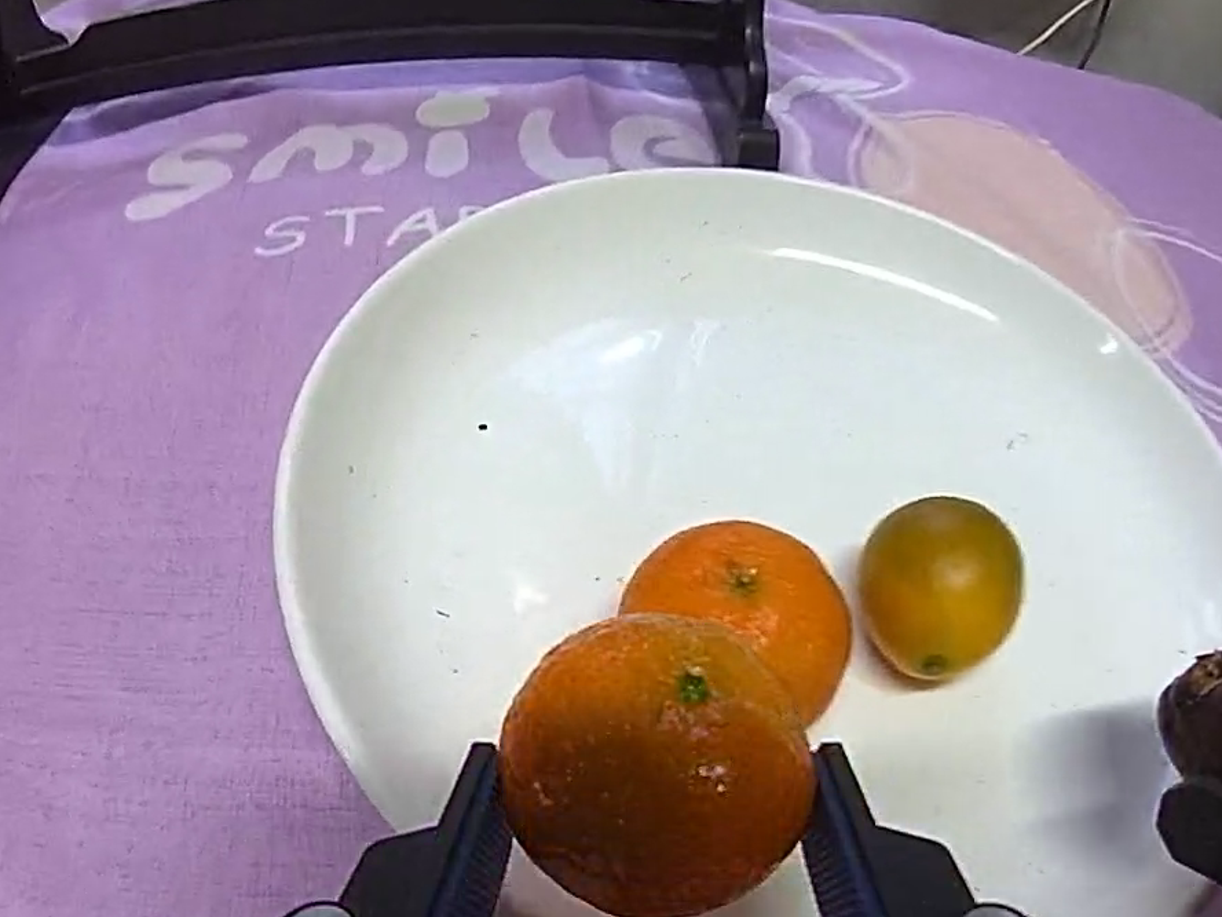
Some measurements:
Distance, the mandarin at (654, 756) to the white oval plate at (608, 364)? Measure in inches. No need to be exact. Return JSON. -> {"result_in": 6}
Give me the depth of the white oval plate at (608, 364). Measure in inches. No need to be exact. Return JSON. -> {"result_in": 9}
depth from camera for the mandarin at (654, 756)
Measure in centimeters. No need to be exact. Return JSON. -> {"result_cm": 10}
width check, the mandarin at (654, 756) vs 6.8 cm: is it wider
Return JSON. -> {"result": false}
